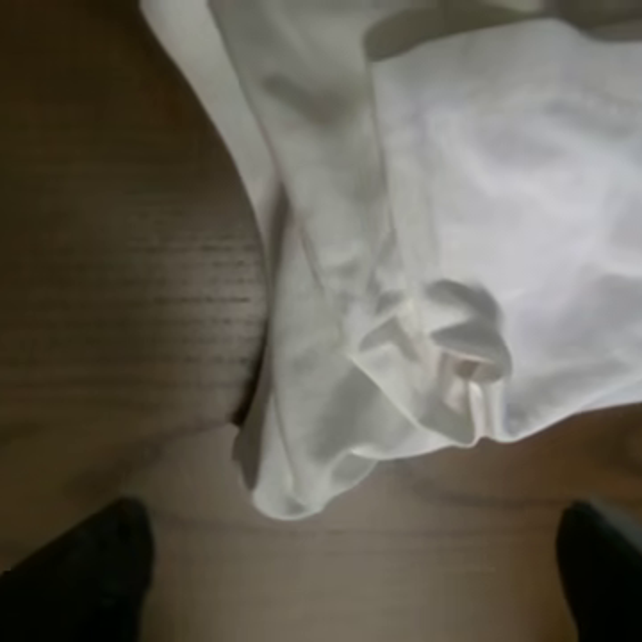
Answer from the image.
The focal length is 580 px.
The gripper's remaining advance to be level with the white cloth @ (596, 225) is 3.3 inches.
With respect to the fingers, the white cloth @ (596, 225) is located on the right.
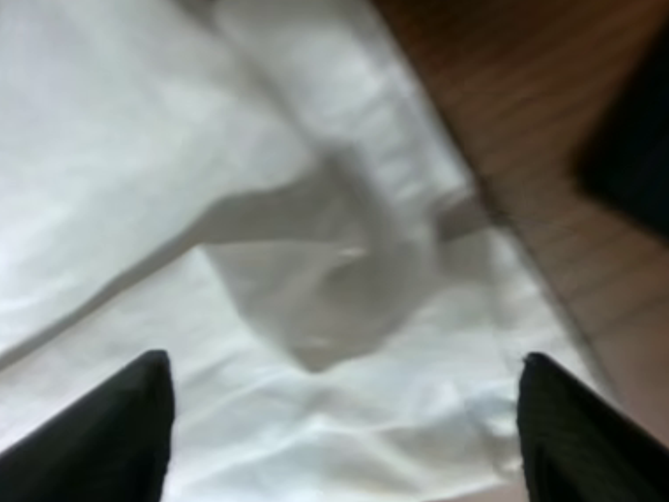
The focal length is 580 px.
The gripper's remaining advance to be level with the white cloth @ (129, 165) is 2.7 inches.
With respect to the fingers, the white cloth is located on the left.
